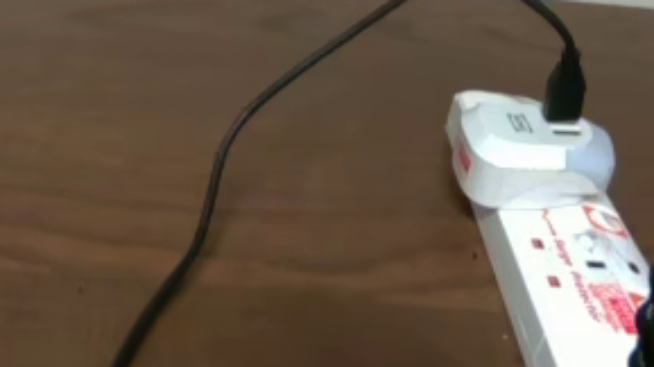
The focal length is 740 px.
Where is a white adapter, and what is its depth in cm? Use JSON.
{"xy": [530, 166], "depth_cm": 32.4}
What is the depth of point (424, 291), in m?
0.32
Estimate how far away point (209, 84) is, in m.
0.46
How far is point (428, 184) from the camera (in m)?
0.39
